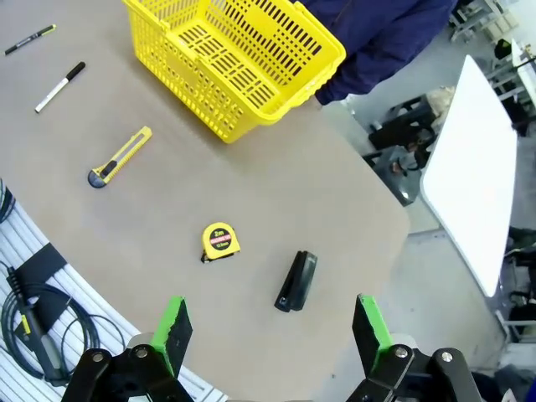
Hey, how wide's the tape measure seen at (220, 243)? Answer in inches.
2.3 in
